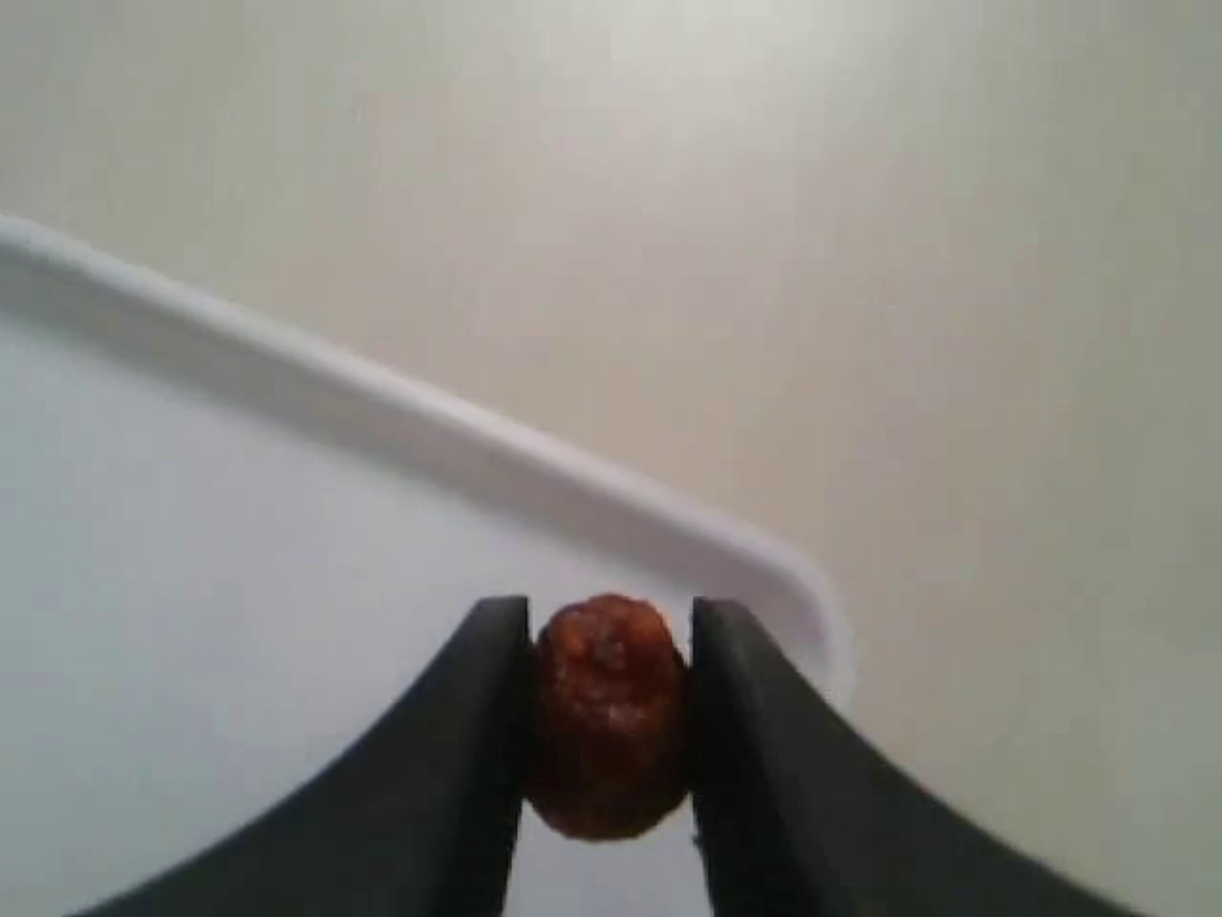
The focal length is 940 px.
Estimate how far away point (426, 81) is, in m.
0.29
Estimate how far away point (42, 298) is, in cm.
22.4
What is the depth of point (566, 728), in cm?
10.5
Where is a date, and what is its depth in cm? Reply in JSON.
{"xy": [608, 717], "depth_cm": 10.3}
